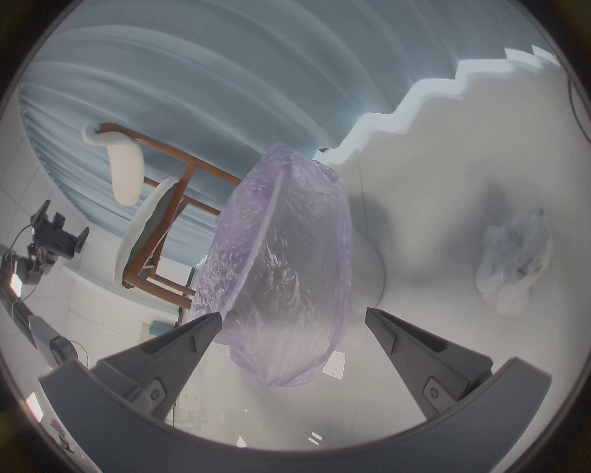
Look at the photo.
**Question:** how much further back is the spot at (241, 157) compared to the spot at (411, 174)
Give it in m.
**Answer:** 0.33 meters

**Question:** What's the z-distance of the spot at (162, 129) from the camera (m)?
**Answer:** 0.43 meters

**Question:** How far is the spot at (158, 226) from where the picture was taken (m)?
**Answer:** 0.41 meters

